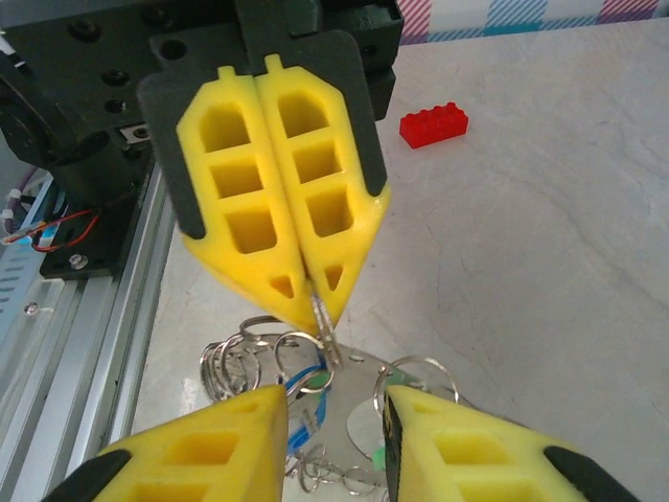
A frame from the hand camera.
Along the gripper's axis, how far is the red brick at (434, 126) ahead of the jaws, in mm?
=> I'd say 364 millimeters.
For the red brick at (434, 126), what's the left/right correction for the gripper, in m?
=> Maybe 0.103 meters to the right.
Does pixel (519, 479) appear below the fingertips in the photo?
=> Yes.
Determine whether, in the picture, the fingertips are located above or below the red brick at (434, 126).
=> The fingertips appear below the red brick at (434, 126) in the picture.
